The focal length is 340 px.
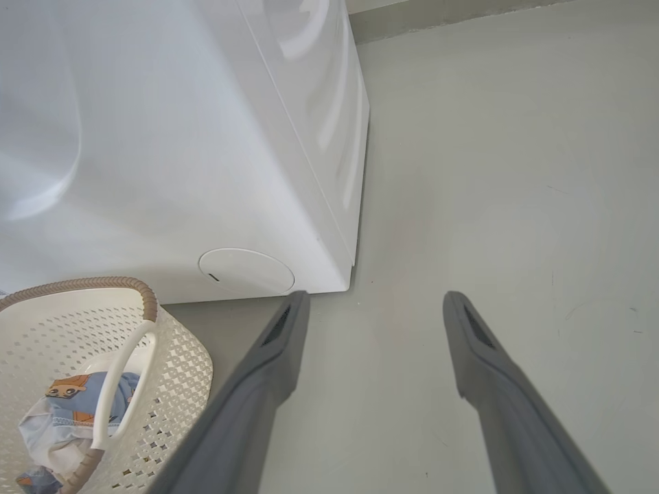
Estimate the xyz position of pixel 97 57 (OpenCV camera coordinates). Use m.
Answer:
(-0.132, -0.108, 0.200)

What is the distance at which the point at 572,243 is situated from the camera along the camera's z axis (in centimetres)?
35.8

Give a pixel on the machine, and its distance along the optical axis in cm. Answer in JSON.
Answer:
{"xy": [166, 136], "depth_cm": 24.3}

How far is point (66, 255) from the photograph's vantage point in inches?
15.81

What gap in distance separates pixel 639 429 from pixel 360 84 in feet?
1.869

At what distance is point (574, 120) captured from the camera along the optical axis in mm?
458

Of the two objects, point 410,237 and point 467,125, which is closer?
point 410,237

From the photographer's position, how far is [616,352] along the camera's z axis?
286mm

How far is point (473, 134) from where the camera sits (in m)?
0.512

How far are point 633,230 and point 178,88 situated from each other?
0.460 metres

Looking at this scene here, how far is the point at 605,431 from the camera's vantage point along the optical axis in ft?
0.845

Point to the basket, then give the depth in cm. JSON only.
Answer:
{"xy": [187, 357], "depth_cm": 37.0}

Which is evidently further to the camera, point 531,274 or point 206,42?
point 531,274

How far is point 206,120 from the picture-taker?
0.226 m

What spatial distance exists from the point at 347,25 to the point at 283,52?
29.1 centimetres

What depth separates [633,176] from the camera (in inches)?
14.83

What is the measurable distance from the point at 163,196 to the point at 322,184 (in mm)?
140

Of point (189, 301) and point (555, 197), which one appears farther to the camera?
point (189, 301)

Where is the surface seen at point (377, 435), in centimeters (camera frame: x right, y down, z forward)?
(4.7, 18.2, 32.3)

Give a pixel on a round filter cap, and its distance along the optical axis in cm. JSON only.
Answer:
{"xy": [245, 269], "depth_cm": 38.8}
